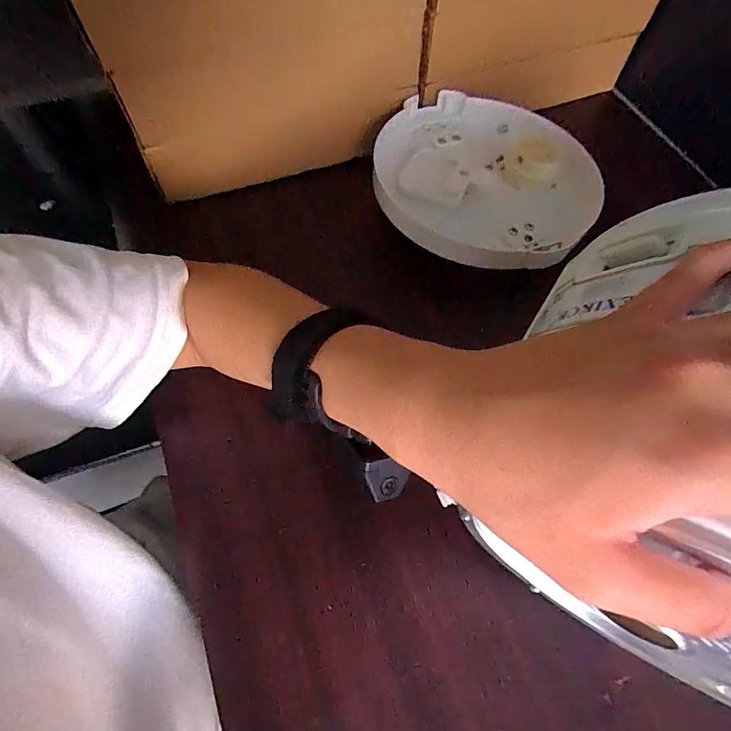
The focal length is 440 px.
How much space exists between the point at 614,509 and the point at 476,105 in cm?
45.1

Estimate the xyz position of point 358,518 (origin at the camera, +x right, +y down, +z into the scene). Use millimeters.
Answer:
(-5, 110, 315)

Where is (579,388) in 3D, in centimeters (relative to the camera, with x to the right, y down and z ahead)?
(6.2, 0.7, 12.8)

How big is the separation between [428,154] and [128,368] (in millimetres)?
333

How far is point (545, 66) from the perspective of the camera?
50.3 cm

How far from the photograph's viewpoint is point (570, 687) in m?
0.274

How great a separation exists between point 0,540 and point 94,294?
13.5cm

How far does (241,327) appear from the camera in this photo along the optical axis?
30.7 cm

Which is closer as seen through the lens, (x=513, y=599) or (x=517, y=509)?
(x=517, y=509)

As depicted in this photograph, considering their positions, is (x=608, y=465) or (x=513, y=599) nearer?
(x=608, y=465)

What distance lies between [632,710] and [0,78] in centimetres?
79.7

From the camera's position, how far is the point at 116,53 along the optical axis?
13.47 inches

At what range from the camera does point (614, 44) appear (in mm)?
507

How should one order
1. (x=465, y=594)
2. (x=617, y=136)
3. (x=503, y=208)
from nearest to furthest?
(x=465, y=594)
(x=503, y=208)
(x=617, y=136)

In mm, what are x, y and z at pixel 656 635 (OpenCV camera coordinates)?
(159, 148, 240)

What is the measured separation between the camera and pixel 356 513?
1.036 feet

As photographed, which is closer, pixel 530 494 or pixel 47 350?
pixel 530 494

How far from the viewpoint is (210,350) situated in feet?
1.027

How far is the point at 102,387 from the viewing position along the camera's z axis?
27.9 cm

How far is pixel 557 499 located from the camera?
0.128 m

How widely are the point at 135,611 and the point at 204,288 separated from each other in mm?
227

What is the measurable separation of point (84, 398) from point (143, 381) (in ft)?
0.117

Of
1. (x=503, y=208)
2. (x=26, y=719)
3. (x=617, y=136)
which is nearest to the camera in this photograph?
(x=26, y=719)
